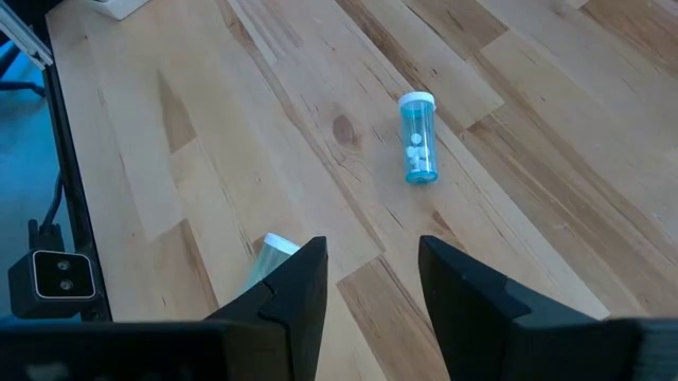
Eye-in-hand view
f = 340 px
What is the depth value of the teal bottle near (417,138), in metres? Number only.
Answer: 0.247
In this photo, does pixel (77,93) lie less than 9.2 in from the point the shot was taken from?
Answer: No
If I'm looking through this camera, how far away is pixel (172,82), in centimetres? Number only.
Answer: 35.6
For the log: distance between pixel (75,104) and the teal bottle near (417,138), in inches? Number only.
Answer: 15.6
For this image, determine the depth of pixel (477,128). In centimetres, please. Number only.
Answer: 24.8
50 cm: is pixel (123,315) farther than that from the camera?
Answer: No
